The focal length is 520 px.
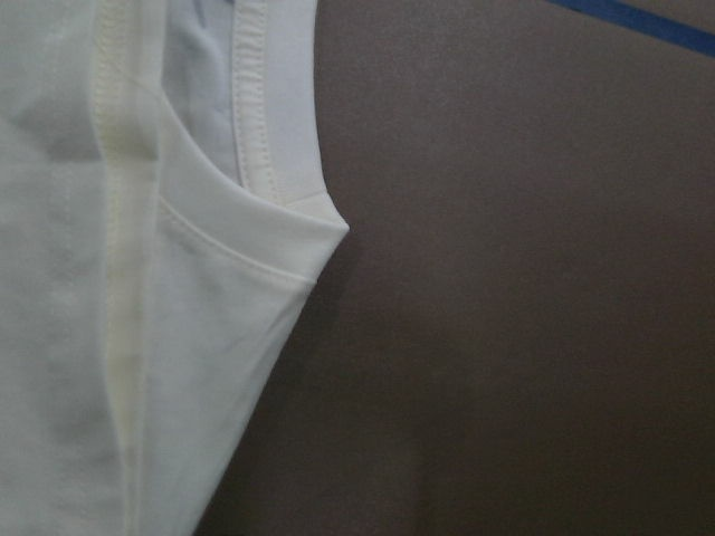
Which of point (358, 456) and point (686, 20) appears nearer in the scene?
point (358, 456)

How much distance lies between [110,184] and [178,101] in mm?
35

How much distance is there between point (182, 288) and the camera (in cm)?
17.0

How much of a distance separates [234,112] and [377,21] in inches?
2.49

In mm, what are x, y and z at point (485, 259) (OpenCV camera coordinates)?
(48, -3, 195)

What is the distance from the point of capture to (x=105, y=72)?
6.57 inches

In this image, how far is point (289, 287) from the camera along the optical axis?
17.7cm

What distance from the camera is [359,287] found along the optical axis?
0.184 meters

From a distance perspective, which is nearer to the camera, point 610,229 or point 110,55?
point 110,55

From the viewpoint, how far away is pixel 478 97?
0.650ft

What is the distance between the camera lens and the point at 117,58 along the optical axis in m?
0.168

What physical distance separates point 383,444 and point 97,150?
0.452 ft

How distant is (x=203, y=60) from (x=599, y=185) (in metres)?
0.157

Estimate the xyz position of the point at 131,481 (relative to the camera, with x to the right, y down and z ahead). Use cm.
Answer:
(-7.2, 6.8, 16.3)

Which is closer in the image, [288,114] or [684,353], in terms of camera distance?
[288,114]

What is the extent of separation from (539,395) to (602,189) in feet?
0.284

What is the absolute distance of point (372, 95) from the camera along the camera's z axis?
18.9 cm

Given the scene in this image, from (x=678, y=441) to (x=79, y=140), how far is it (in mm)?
250

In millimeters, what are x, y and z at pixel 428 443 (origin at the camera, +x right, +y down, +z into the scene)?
(25, 64, 187)

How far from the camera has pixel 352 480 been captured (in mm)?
180

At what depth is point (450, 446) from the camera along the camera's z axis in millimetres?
188
